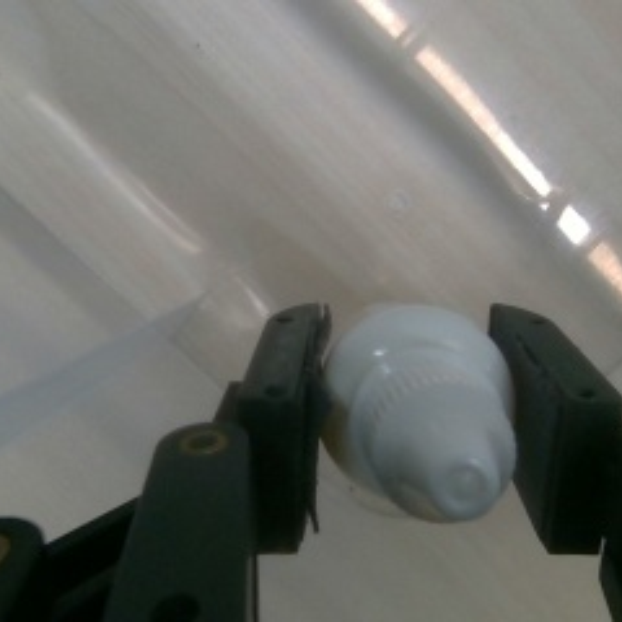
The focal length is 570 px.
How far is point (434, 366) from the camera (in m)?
0.08
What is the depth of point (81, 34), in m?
0.14
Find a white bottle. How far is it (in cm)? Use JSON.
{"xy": [418, 428], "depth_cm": 7.1}
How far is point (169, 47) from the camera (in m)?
0.14
